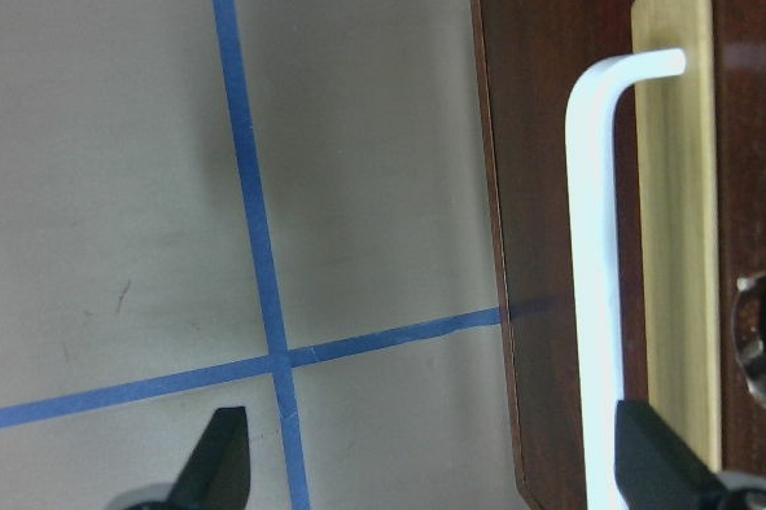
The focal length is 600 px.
- distance from camera to the white handle: 16 centimeters
- finger alignment to the white handle: Right by 5 centimeters, up by 9 centimeters
